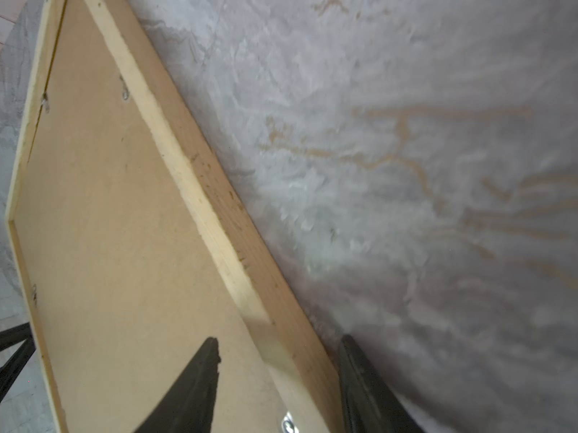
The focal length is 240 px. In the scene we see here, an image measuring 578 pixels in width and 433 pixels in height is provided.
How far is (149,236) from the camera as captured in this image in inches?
6.15

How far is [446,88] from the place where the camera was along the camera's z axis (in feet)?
0.25

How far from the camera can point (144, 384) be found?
17.5 centimetres

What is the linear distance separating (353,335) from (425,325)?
26 mm

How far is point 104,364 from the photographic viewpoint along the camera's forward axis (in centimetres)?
21.0

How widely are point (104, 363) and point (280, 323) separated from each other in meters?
0.21

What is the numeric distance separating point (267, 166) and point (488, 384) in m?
0.10

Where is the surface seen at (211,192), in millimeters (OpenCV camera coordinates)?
(-36, -10, 110)

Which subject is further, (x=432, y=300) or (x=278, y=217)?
(x=278, y=217)

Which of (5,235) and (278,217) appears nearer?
(278,217)

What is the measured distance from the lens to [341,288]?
9.8cm

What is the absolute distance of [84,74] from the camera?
185 mm

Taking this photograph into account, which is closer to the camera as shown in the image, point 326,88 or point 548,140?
point 548,140

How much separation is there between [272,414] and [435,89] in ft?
0.46

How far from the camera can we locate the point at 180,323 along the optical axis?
5.75 inches

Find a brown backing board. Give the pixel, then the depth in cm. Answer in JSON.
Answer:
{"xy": [116, 244], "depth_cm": 18.0}

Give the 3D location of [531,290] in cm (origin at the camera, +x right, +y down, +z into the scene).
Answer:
(6.7, 1.9, 7.0)

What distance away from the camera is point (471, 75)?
0.239ft
